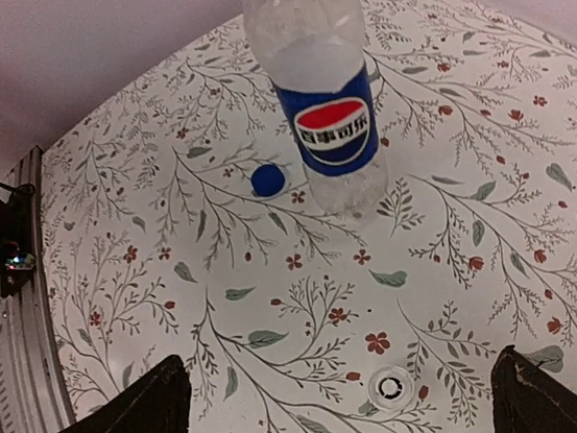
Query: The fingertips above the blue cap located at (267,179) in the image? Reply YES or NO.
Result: NO
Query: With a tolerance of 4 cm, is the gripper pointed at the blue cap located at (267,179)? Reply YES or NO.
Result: NO
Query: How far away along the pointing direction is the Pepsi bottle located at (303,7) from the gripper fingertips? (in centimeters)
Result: 10.5 cm
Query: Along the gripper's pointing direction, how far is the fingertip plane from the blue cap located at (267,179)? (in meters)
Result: 0.234 m
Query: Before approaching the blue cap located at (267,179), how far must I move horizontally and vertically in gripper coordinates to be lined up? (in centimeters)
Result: left: 6.2 cm, down: 3.7 cm
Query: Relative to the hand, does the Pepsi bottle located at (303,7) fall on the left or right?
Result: left
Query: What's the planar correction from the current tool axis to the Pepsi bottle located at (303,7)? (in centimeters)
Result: left: 1.5 cm, up: 10.1 cm
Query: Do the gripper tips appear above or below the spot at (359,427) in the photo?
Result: above
